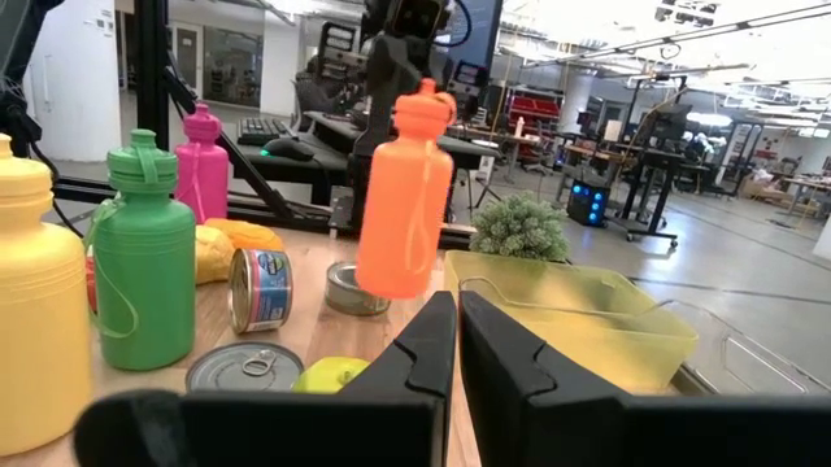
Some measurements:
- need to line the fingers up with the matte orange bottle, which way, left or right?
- Left, no doubt.
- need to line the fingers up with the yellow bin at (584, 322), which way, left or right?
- Right, no doubt.
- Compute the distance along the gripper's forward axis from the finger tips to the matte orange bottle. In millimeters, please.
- That'd be 260 millimeters.
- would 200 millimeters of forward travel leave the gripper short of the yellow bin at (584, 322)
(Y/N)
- Y
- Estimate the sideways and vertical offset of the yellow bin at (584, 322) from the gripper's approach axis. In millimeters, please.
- Shift 157 millimeters to the right and 172 millimeters down.
